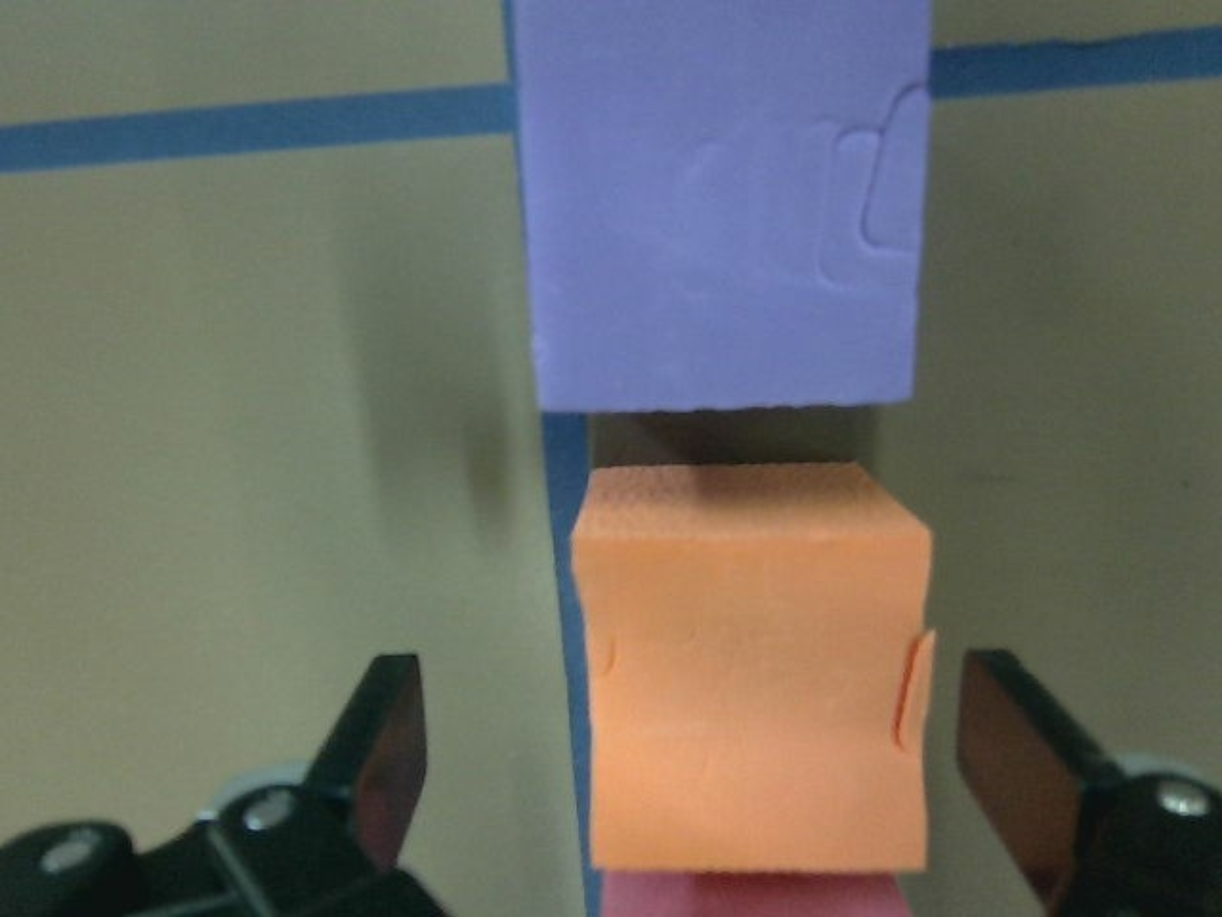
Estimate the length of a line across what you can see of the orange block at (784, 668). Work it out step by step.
True size ≈ 5.6 cm
Edges: (590, 672), (930, 666)
Size in the image = √((930 − 590)² + (672 − 666)²) = 340 px
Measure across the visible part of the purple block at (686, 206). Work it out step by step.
True size ≈ 5.8 cm
Edges: (526, 206), (921, 206)
Size in the image = 921 − 526 = 395 px
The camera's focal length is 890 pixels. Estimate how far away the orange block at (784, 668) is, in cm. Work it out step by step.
Distance from the camera = focal length × true size / size in the image = 890 × 5.6 / 340 = 14.7 cm
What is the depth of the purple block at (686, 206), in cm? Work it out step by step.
Distance from the camera = focal length × true size / size in the image = 890 × 5.8 / 395 = 13.1 cm
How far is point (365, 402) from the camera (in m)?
0.202
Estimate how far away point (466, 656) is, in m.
0.213
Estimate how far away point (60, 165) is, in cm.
19.5
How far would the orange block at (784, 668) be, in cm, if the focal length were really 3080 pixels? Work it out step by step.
Distance from the camera = focal length × true size / size in the image = 3080 × 5.6 / 340 = 50.7 cm
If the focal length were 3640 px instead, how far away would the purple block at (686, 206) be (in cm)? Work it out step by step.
Distance from the camera = focal length × true size / size in the image = 3640 × 5.8 / 395 = 53.4 cm
